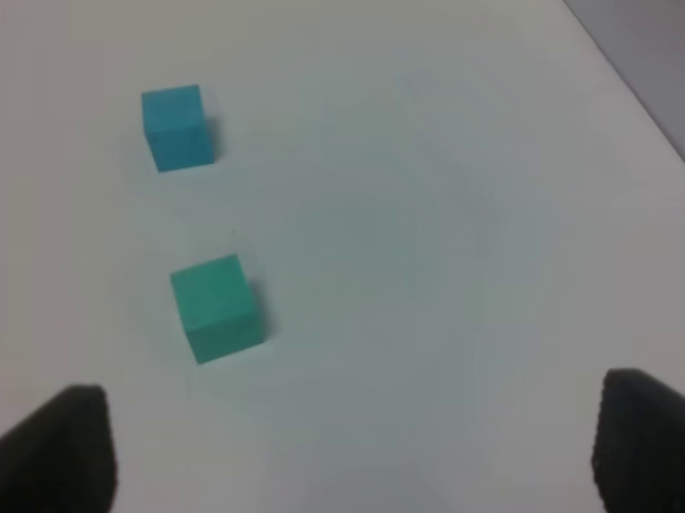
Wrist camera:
Query: Straight-line distance from the fingertips of the gripper to the blue cube located at (177, 126): greater than 200 mm?
Result: Yes
Query: Toward which side of the picture must the teal-green cube located at (217, 307) be pushed to come into line with the gripper?
Result: Right
Query: Starting at the blue cube located at (177, 126) in the picture, would you move down or up to reach the teal-green cube located at (217, 307)?
Result: Down
Query: Advancing 120 mm: do the gripper fingertips stop short of the teal-green cube located at (217, 307)?
Result: Yes
